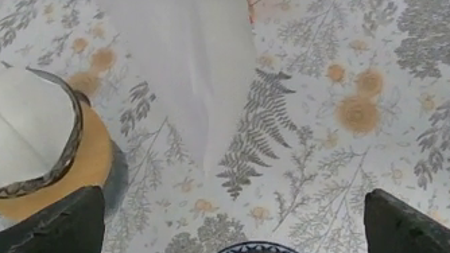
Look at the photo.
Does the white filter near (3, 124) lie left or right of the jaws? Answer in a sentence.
To center on the white filter near (3, 124), the arm must translate left.
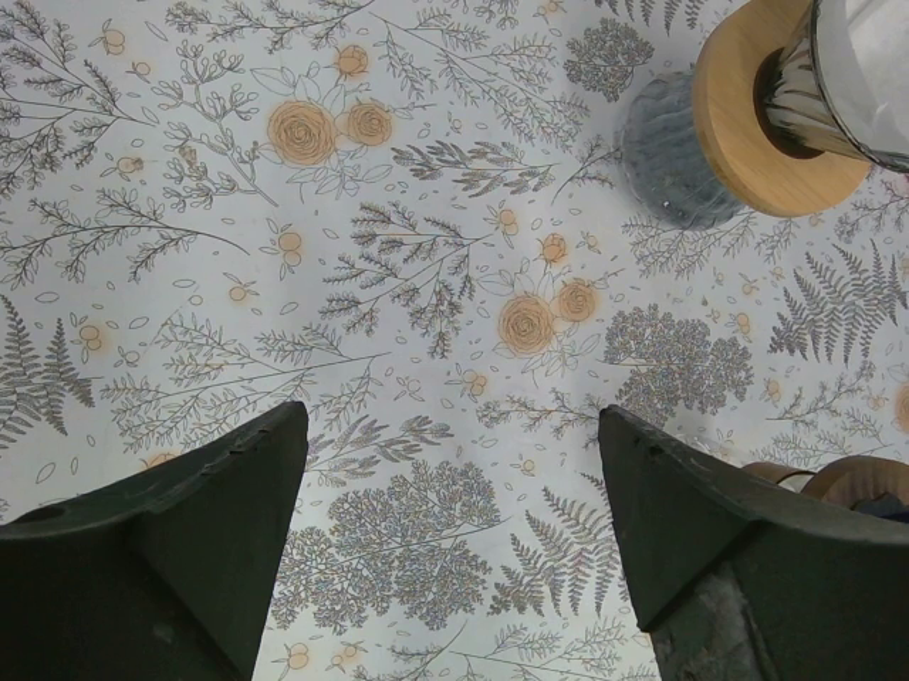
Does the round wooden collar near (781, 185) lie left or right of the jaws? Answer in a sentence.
To center on the round wooden collar near (781, 185), the arm must translate right.
